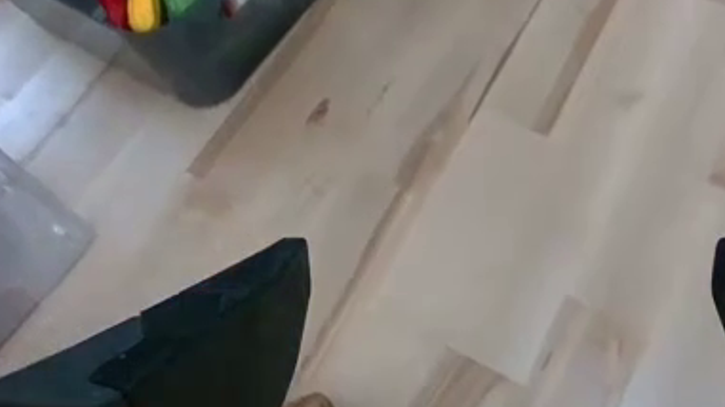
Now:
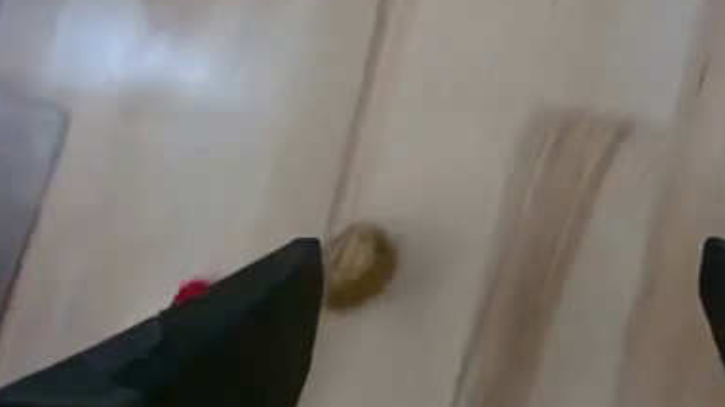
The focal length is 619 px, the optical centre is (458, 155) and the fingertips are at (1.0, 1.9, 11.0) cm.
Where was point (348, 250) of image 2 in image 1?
out of view
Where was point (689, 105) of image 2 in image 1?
[535, 378]
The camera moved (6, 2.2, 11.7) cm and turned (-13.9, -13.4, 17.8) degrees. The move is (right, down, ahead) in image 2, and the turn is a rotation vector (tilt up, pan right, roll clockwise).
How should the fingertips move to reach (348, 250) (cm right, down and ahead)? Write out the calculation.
Match in image 1: out of view, so can't triangulate
Depth by eye ≈ 18.5 cm
Right of the camera = (x - centre x) * depth / focal length = (348 - 458) * 18.5 / 619 = -3.3 cm
Down from the camera = (y - centre y) * depth / focal length = (250 - 155) * 18.5 / 619 = 2.8 cm
From the fingertips = (right, down, depth) - fingertips = (-3.3, 2.8, 18.5) - (1.0, 1.9, 11.0) = (-4.3, 0.9, 7.5) cm
Would closing now pinch that exact spot? no
